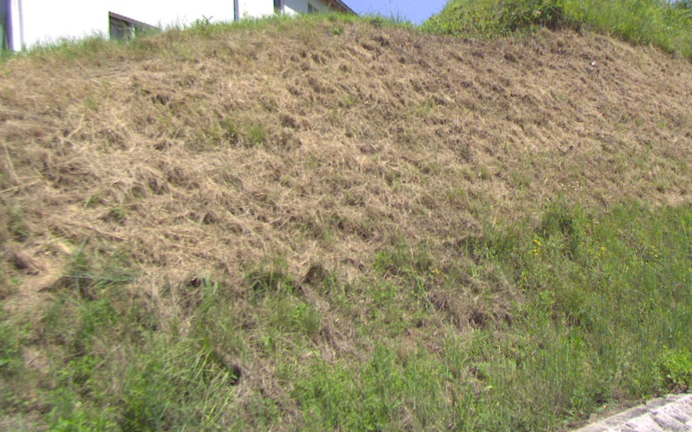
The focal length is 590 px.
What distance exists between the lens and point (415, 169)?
502cm

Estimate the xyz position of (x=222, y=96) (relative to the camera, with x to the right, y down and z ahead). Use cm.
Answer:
(-100, -95, 491)

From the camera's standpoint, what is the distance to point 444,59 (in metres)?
7.05

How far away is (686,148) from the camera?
776cm

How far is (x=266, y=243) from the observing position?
3.84 metres

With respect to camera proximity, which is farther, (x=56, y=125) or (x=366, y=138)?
(x=366, y=138)

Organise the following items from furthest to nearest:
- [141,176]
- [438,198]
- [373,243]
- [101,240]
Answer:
[438,198], [373,243], [141,176], [101,240]

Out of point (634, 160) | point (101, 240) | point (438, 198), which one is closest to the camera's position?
point (101, 240)

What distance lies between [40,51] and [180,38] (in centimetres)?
129

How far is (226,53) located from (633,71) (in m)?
7.08

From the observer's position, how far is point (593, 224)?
5306 millimetres

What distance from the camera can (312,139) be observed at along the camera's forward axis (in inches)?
193

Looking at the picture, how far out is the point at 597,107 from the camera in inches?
296

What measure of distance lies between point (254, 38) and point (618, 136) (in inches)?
180

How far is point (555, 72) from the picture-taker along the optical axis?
25.6 ft

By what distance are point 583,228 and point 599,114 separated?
363cm

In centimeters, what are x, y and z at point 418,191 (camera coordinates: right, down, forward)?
(62, -20, 485)

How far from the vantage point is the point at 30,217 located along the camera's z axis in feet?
11.2

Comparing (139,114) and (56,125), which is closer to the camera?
(56,125)

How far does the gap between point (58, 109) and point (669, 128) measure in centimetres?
778

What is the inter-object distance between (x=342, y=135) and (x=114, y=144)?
1.79 metres

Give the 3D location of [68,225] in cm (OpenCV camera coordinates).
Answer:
(-150, 4, 340)

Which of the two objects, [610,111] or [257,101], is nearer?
[257,101]
